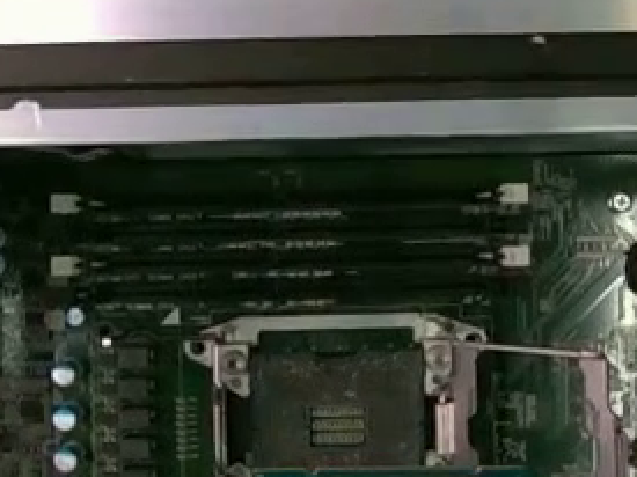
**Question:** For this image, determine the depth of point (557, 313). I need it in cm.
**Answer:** About 31.6 cm from the camera.

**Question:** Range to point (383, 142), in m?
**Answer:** 0.175 m or so.

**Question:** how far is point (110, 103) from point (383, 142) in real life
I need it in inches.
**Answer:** Straight line: 2.0 in.

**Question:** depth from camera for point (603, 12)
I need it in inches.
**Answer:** It's 13.3 in away.

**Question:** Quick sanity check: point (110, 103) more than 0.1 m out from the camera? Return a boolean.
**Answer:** true

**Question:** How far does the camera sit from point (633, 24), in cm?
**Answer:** Close to 33.9 cm.

